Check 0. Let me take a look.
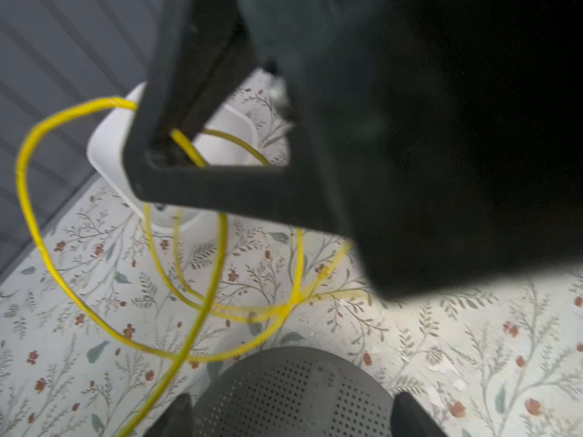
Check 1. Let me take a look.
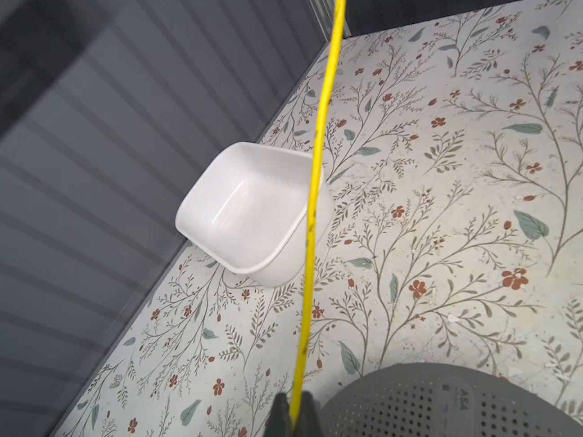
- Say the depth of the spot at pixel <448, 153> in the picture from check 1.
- Approximately 351 millimetres.
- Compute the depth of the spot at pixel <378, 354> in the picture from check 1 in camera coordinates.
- Its depth is about 271 millimetres.
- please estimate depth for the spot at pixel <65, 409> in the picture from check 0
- About 338 millimetres from the camera.
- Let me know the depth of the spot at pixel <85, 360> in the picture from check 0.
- 359 millimetres from the camera.
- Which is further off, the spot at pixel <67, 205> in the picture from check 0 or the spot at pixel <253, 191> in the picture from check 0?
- The spot at pixel <67, 205> in the picture from check 0, I'd say.
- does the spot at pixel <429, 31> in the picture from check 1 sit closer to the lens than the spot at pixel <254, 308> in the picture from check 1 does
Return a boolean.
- False
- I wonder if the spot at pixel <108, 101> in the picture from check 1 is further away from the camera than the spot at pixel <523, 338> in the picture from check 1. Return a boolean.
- True
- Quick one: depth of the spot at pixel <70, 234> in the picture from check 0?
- 456 millimetres, roughly.
